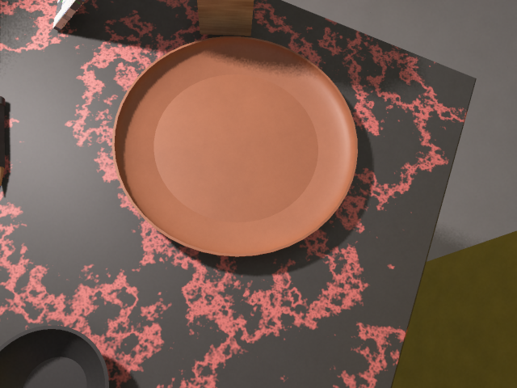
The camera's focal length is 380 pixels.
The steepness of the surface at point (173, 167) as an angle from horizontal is 0°.
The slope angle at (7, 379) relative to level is 44°.
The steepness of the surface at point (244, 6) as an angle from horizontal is 90°.
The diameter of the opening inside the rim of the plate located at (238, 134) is 24.3 cm.
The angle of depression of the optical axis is 70°.
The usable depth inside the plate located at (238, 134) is 1.9 cm.
